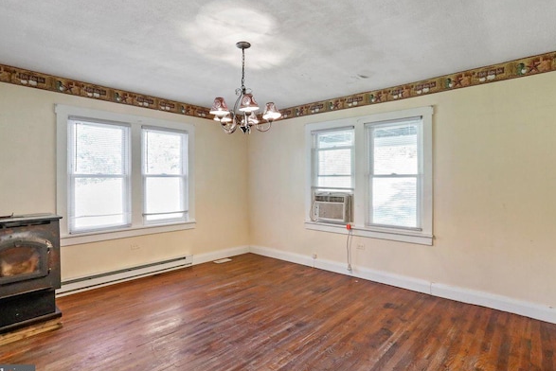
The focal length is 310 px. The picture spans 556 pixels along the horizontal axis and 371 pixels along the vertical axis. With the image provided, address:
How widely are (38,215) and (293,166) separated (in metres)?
3.63

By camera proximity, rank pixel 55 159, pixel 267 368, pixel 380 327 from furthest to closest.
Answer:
1. pixel 55 159
2. pixel 380 327
3. pixel 267 368

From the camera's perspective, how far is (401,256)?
426 centimetres

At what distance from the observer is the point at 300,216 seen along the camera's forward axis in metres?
5.38

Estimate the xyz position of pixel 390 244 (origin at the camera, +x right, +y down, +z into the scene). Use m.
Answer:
(1.57, 0.83, 4.36)

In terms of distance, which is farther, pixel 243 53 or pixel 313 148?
pixel 313 148

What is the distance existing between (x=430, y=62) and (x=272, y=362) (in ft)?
11.0

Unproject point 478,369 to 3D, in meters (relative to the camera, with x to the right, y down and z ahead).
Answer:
(1.51, 1.39, 2.37)

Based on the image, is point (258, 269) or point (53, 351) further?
point (258, 269)

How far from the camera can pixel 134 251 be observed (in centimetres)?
453

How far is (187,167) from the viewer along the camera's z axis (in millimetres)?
5121

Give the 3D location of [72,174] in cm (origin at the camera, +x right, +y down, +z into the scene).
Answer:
(-263, -14, 391)

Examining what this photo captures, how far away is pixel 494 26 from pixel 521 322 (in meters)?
2.85

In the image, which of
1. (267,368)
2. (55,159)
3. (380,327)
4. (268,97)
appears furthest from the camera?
(268,97)

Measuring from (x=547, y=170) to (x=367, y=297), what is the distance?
234 cm

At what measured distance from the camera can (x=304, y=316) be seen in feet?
10.8

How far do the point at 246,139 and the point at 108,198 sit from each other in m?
2.77

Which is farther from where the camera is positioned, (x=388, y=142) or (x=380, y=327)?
(x=388, y=142)

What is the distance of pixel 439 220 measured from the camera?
393 centimetres

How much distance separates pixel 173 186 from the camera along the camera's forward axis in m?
5.00

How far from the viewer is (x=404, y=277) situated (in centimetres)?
421

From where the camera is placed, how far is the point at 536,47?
3002 mm

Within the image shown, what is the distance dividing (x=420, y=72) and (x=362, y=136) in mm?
1174
